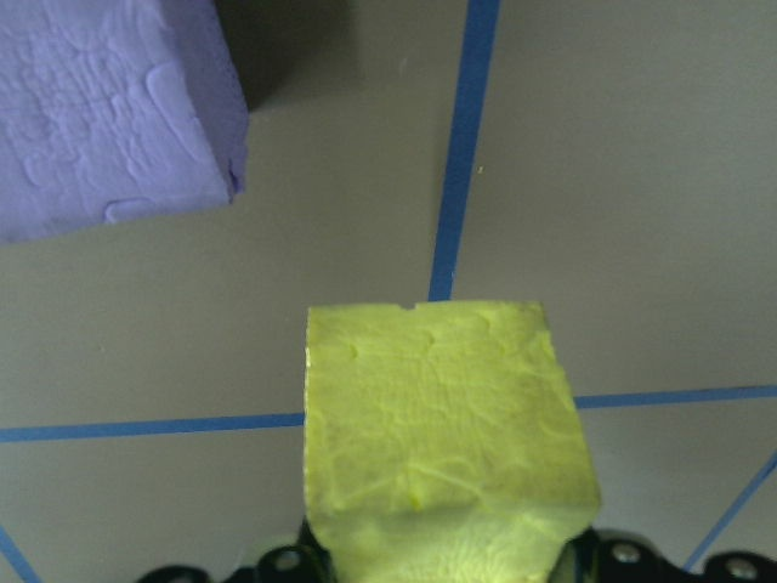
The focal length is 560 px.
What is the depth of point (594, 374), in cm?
28.9
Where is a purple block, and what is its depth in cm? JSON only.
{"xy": [111, 111], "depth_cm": 12.2}
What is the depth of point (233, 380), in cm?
26.2
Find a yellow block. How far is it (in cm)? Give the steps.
Pixel: (444, 426)
Edge pixels: (305, 442), (585, 442)
Apparent size = 585 - 305 = 280 px
Real size ≈ 5.6 cm
Distance = focal length * real size / apparent size = 560 * 5.6 / 280 = 11.2 cm
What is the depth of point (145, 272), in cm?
21.9
